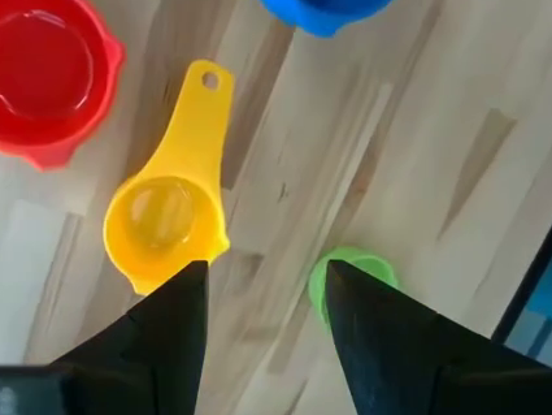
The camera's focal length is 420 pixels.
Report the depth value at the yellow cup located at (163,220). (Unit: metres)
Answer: Depth: 0.280 m.
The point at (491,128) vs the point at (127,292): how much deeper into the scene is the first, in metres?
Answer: My estimate is 0.076 m.
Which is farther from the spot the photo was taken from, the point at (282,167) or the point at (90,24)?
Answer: The point at (282,167) is further away.
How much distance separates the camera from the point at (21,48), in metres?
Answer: It's about 0.215 m away.
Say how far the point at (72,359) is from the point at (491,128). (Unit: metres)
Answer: It's about 0.380 m.
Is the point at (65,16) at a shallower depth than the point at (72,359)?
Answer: no
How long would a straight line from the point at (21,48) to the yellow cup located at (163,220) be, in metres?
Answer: It's about 0.131 m.
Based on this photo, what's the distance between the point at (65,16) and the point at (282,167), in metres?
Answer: About 0.166 m apart.
